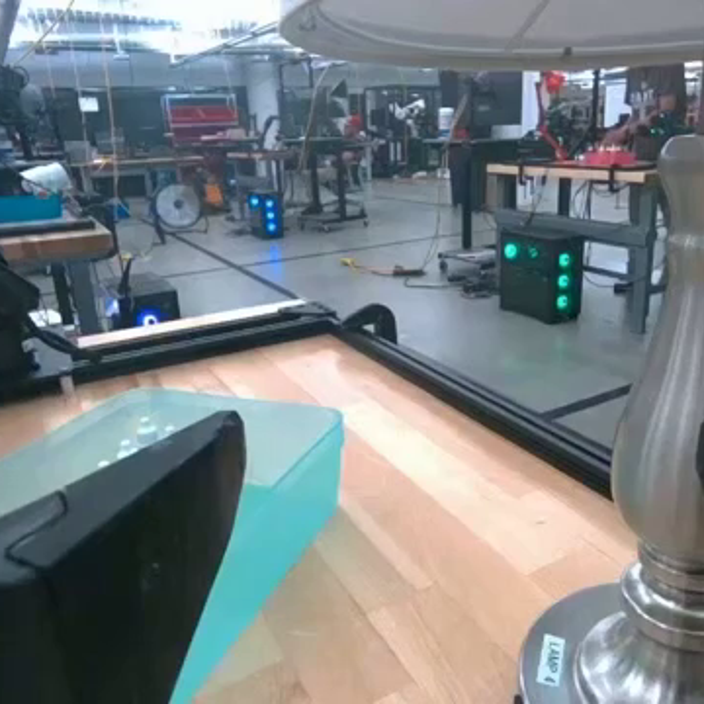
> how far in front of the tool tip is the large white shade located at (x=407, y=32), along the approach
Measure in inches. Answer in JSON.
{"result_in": 6.8}
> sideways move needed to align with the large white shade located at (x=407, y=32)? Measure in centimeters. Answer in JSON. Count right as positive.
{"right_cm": -1.2}
